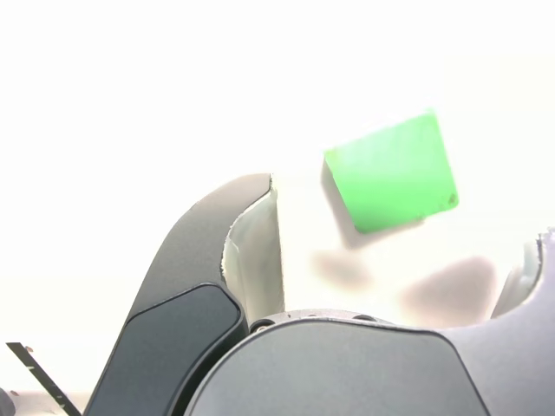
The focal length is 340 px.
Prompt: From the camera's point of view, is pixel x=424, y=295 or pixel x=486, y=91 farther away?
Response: Pixel x=424, y=295

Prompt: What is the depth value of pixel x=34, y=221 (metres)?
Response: Approximately 0.233 m

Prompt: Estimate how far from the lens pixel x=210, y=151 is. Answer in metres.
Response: Approximately 0.178 m

